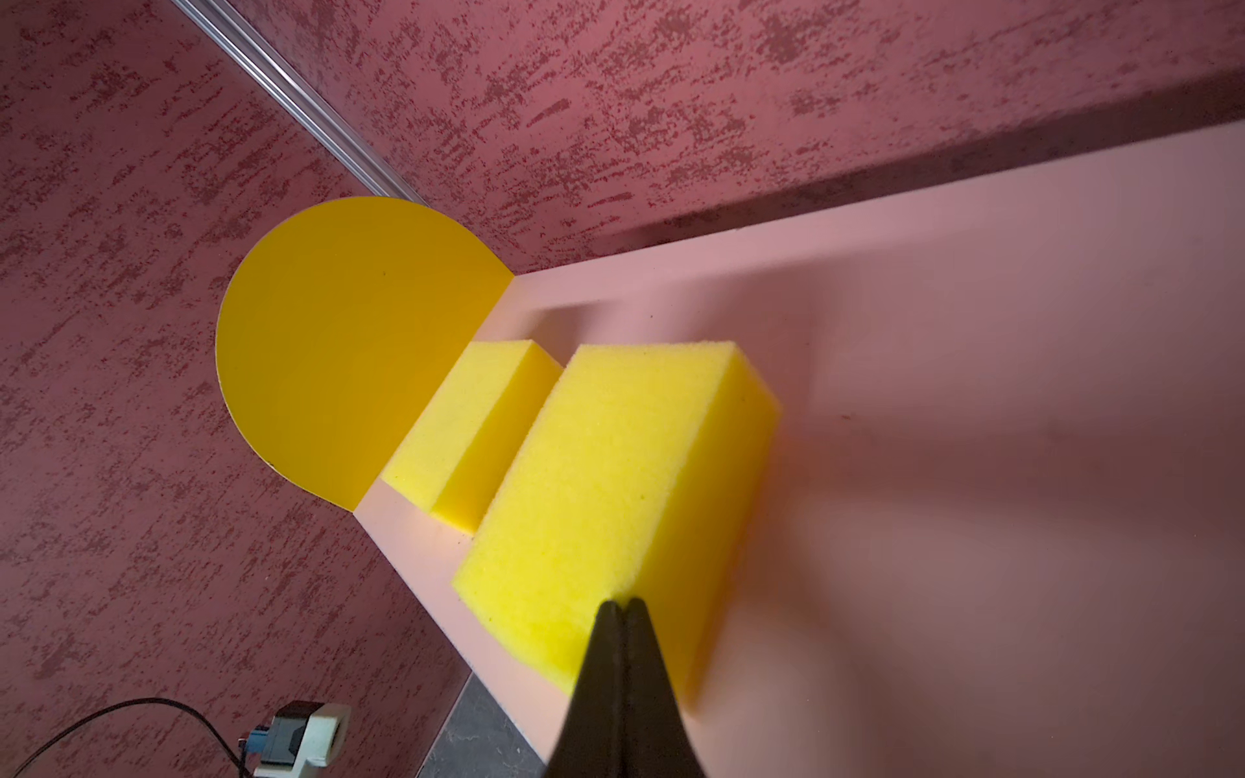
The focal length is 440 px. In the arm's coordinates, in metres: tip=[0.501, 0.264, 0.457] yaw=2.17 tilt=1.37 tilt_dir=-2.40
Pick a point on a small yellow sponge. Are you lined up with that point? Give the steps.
Small yellow sponge: at (447, 465)
Where the gripper would land, going straight down: (680, 670)
Offset right in the image ≈ -0.091 m
Offset up in the image ≈ 0.087 m
Image right, in the arm's axes = (cos(yaw), sin(yaw)) = (cos(2.17), sin(2.17)) = (-0.564, 0.826)
Image up, in the arm's axes = (-sin(yaw), cos(yaw)) = (-0.826, -0.564)
Move = offset right × image right + offset up × image up = -0.091 × (-0.564, 0.826) + 0.087 × (-0.826, -0.564) = (-0.021, -0.124) m
New position = tip + move = (0.501, 0.264) + (-0.021, -0.124) = (0.480, 0.140) m
Distance to move = √((-0.021)² + (-0.124)²) = 0.126 m
Lined up (within 0.02 m)? 0.126 ≥ 0.02, so no
